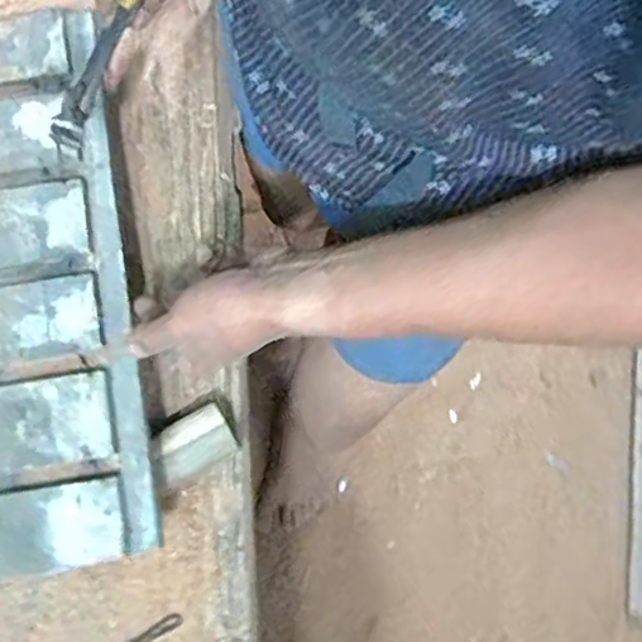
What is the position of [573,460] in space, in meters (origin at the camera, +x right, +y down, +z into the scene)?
(0.422, 0.236, 1.338)

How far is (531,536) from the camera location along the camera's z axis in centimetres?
131.8

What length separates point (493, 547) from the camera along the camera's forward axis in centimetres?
130.9

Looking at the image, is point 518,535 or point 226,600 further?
point 518,535

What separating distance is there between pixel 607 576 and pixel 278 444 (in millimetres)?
577

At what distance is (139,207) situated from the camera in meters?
0.649

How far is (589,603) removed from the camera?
1.293 metres

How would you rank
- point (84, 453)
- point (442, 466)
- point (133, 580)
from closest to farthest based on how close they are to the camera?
point (84, 453), point (133, 580), point (442, 466)

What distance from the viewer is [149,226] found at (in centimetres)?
64.7

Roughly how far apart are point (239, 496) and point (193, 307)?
0.666 feet

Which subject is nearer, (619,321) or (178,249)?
(619,321)

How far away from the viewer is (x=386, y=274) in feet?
1.427

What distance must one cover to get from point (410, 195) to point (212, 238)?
0.212 meters

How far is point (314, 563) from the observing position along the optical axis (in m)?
1.266

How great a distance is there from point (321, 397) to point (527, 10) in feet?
1.712

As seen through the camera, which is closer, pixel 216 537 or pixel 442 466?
pixel 216 537

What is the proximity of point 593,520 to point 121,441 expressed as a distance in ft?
3.333

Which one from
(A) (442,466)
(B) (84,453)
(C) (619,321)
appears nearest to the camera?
(C) (619,321)

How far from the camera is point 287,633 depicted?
1.238m

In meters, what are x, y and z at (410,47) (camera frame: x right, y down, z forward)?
(0.038, -0.118, 0.335)

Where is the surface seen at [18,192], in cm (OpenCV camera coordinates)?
(-23.4, -9.9, 57.8)

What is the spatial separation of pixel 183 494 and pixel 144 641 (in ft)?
0.377

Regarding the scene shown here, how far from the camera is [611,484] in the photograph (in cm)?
133.0
